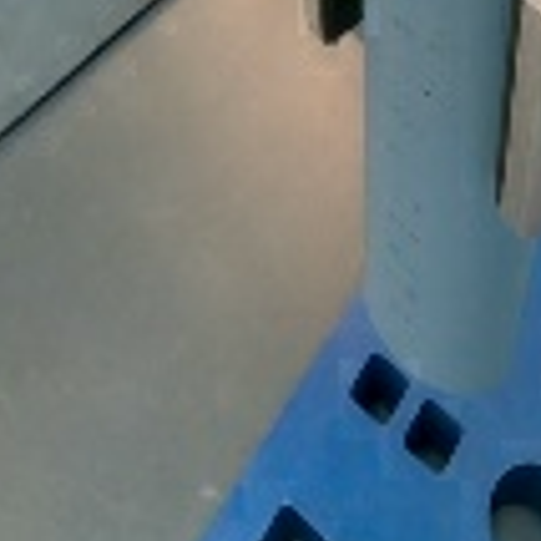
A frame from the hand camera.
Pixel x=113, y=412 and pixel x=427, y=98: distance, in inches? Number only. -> 14.1
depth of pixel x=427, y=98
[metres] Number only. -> 0.130
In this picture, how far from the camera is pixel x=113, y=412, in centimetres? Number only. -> 46.1
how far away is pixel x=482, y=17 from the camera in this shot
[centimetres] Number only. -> 11.5
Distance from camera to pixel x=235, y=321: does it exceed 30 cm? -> Yep.
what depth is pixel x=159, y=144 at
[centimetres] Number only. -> 52.7
